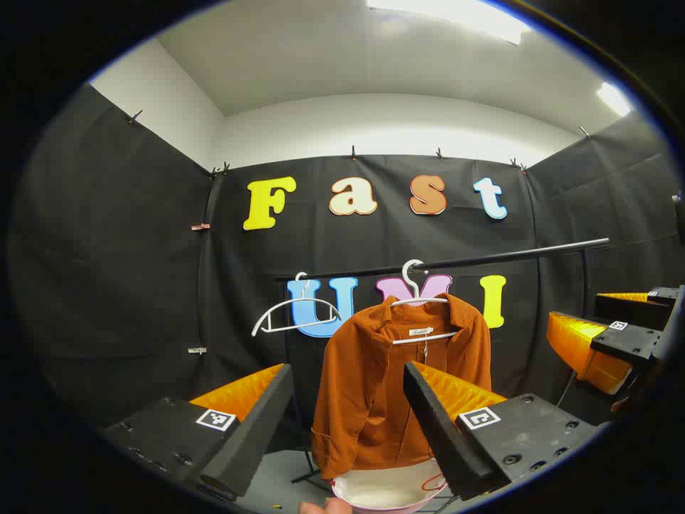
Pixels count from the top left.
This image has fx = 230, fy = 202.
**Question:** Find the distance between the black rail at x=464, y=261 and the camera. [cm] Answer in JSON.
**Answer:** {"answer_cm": 41}

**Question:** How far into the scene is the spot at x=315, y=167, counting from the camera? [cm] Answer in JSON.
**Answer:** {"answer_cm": 121}

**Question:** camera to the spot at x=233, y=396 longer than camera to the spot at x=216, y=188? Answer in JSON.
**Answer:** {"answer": false}

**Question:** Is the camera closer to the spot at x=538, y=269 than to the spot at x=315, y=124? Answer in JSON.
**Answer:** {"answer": true}

